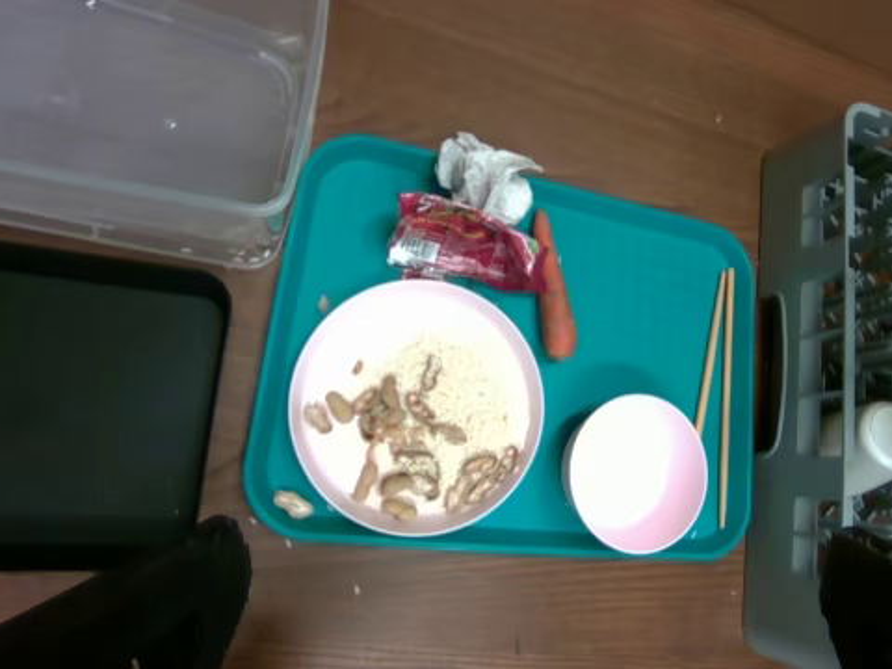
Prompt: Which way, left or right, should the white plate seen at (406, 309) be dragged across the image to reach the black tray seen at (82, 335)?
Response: Left

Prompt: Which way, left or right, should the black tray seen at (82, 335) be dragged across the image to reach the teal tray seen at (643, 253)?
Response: Right

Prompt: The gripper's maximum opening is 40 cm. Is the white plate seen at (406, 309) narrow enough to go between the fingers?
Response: Yes

